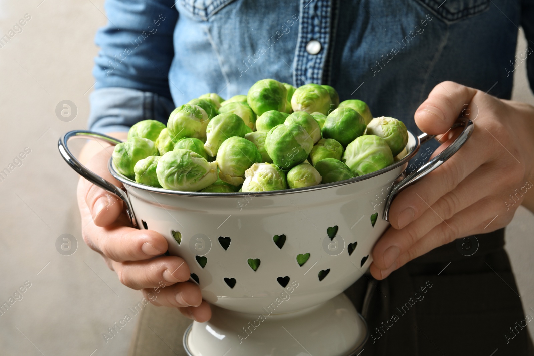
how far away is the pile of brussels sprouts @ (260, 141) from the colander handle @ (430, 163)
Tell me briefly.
Roughly 113 mm.

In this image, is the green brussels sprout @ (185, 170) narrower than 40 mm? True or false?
true

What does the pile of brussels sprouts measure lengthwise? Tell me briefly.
Approximately 196 mm.

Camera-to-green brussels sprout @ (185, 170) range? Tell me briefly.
Roughly 335 mm from the viewpoint.

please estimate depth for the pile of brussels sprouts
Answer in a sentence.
That's 387 mm.

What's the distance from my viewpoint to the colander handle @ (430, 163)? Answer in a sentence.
It's about 354 mm away.

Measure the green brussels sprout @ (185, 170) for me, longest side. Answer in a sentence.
It comes to about 37 mm.

